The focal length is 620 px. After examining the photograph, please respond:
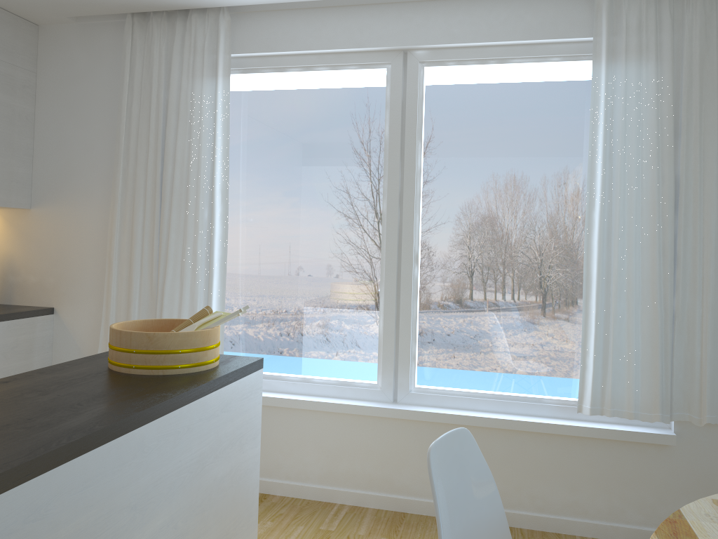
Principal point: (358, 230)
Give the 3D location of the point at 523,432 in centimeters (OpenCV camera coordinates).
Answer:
(83, 102, 313)

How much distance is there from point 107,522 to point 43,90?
318 cm

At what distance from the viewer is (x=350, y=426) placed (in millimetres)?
3339

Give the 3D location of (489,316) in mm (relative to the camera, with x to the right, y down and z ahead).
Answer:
(690, 452, 3273)

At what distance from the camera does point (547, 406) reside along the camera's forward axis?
10.4 ft

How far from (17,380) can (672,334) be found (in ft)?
8.89

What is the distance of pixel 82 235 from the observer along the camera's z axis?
377cm

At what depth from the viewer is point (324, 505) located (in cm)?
330

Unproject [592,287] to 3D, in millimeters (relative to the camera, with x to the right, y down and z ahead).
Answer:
(1136, 278, 3024)

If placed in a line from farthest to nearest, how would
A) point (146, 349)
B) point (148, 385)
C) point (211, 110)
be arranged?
point (211, 110) > point (146, 349) > point (148, 385)

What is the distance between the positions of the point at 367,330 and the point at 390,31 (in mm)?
1631

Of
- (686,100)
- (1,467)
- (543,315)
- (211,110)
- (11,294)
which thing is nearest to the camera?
(1,467)

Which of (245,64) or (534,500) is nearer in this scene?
(534,500)

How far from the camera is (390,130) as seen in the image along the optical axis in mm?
3395

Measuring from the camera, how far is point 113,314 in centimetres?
362

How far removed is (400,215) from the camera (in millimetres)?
3423

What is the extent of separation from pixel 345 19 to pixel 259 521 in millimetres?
2663

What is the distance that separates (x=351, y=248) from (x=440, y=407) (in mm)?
975

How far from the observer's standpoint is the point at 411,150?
3.36 meters

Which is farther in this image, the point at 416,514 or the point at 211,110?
the point at 211,110

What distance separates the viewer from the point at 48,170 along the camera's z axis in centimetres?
384

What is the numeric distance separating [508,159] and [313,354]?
1514 millimetres
